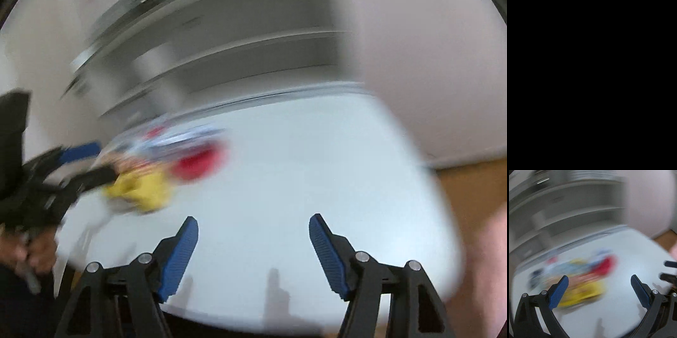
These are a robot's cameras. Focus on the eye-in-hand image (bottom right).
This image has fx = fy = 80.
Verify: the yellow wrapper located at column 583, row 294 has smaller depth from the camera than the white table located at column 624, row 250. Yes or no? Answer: Yes
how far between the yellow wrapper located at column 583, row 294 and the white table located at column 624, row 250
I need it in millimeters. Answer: A straight line from the yellow wrapper located at column 583, row 294 to the white table located at column 624, row 250 would be 237 millimetres long.
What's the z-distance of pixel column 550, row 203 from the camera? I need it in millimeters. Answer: The distance between the lens and pixel column 550, row 203 is 329 millimetres.
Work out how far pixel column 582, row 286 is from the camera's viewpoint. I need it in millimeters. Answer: The distance from the camera to pixel column 582, row 286 is 174 millimetres.
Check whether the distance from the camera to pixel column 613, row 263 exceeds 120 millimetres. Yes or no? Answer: Yes
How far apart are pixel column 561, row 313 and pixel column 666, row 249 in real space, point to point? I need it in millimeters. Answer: The vector from pixel column 561, row 313 to pixel column 666, row 249 has a length of 1832 millimetres.
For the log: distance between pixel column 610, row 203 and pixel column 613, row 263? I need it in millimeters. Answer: The Euclidean distance from pixel column 610, row 203 to pixel column 613, row 263 measures 445 millimetres.
